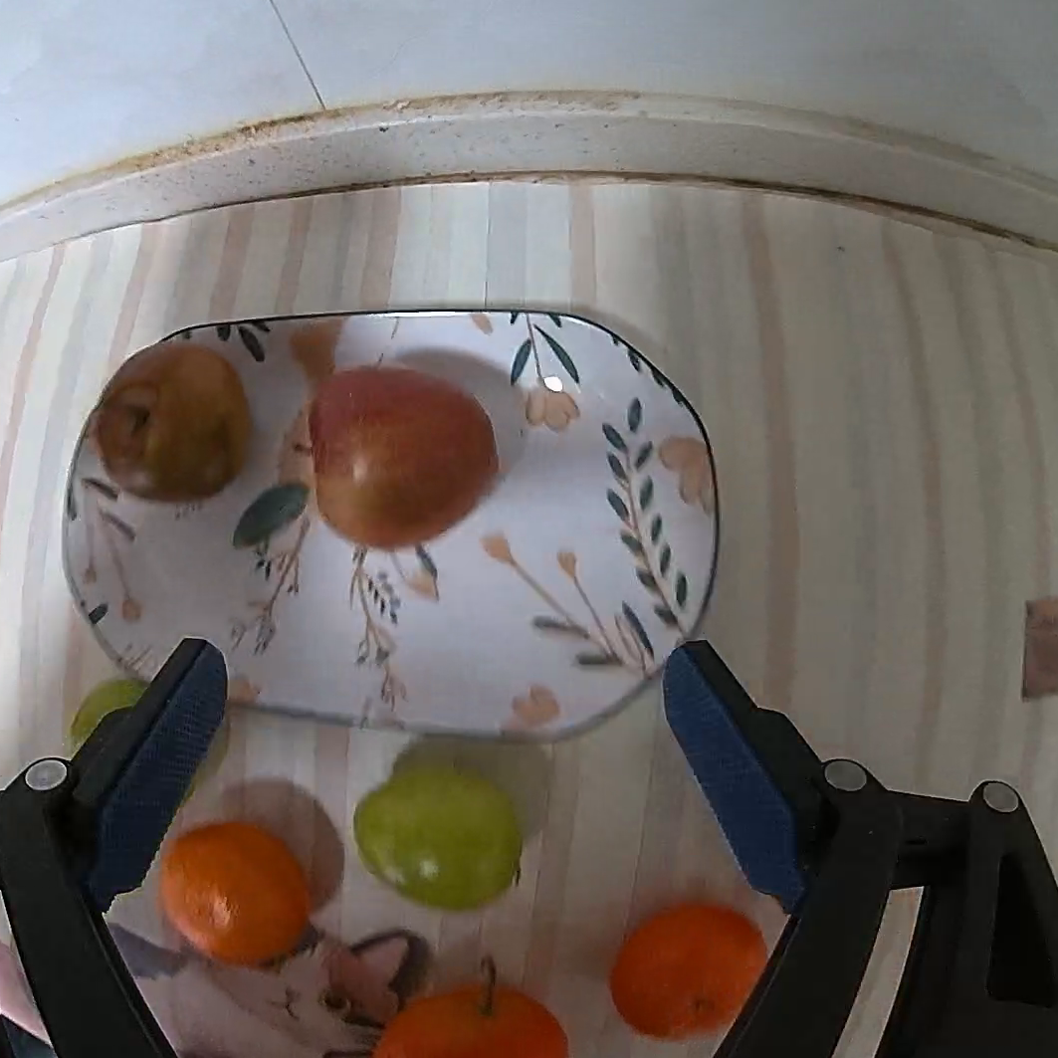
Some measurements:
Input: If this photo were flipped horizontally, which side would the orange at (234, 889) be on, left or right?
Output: right
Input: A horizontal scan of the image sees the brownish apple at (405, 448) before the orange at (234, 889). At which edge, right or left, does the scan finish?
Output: left
